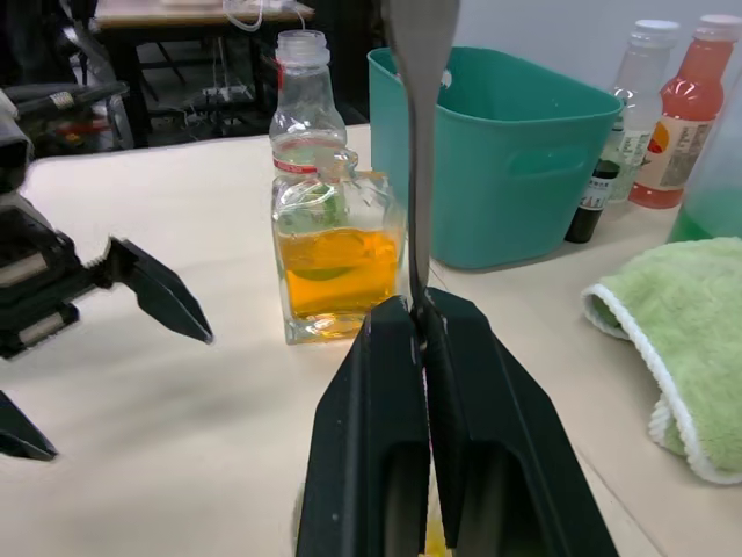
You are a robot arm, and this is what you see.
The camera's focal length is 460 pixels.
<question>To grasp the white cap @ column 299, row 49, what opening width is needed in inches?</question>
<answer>approximately 1.5 inches</answer>
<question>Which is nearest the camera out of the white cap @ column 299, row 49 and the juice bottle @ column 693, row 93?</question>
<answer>the white cap</answer>
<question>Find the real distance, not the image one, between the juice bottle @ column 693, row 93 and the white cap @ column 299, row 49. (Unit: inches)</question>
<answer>approximately 16.1 inches</answer>
